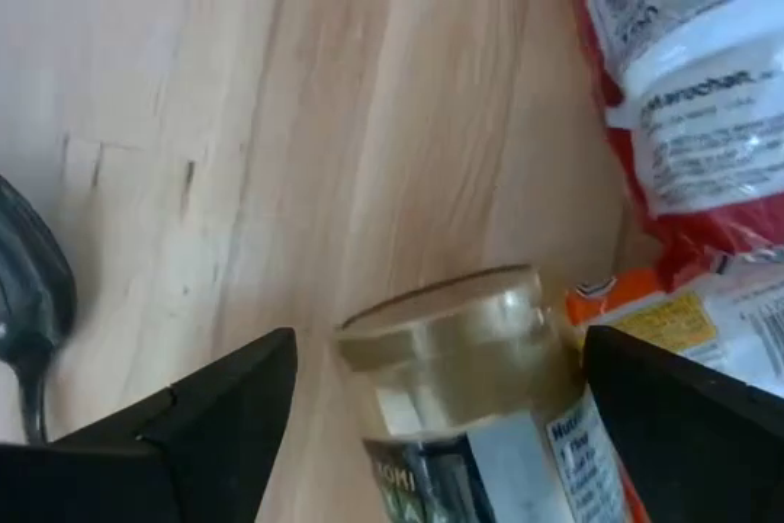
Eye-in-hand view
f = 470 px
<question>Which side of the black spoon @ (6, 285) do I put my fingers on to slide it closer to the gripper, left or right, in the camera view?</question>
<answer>Left</answer>
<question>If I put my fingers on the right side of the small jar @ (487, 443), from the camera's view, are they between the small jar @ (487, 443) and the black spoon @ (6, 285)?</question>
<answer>No</answer>
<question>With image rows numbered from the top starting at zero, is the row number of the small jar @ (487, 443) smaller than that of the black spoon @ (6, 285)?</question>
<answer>No</answer>
